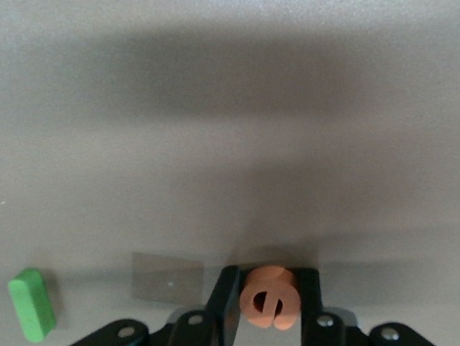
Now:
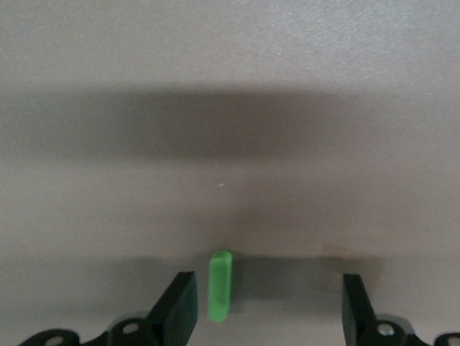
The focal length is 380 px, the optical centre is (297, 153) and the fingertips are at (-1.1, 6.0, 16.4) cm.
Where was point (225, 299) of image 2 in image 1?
[35, 320]
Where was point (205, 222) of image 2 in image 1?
out of view
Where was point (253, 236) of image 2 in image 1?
[57, 252]
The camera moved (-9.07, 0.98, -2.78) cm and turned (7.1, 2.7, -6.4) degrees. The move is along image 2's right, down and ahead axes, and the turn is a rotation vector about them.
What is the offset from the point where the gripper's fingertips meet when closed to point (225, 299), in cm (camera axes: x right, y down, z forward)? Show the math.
Match in image 1: (35, 320)
Lens distortion: small
Without the rotation = (35, 320) rotated by (-7.1, -2.7, 6.4) degrees = (-32, 352)
Disparity in x = -32 − 225 = -257 px
Pixels from centre = -32 − 297 = -329 px
Depth = (focal length × move right − pixels from centre × move ahead) ÷ disparity = (380 × (-9.07) − (-329) × (-2.78)) ÷ (-257) = (-3446.6 − 914.62) ÷ (-257) = -4361.22 ÷ (-257) = 17.0 cm
Right of the camera = (x − centre x) × depth ÷ focal length = (225 − 297) × 17.0 ÷ 380 = -3.2 cm
Down from the camera = (y − centre y) × depth ÷ focal length = (299 − 153) × 17.0 ÷ 380 = 6.5 cm
Offset = (right, down, depth) − fingertips = (-3.2, 6.5, 17.0) − (-1.1, 6.0, 16.4) = (-2.1, 0.5, 0.6) cm
Between the fingers? maybe
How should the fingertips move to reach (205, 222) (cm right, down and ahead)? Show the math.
Match in image 1: out of view, so can't triangulate
Depth ≈ 16.9 cm
Right of the camera = (x − centre x) × depth ÷ focal length = (205 − 297) × 16.9 ÷ 380 = -4.1 cm
Down from the camera = (y − centre y) × depth ÷ focal length = (222 − 153) × 16.9 ÷ 380 = 3.1 cm
Offset = (right, down, depth) − fingertips = (-4.1, 3.1, 16.9) − (-1.1, 6.0, 16.4) = (-3.0, -2.9, 0.5) cm
Between the fingers? no
